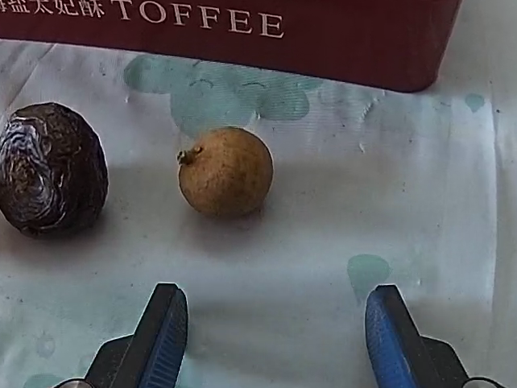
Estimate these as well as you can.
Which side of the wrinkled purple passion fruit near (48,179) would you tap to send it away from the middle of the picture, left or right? right
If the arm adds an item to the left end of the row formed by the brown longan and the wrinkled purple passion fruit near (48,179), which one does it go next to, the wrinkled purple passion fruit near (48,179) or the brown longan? the wrinkled purple passion fruit
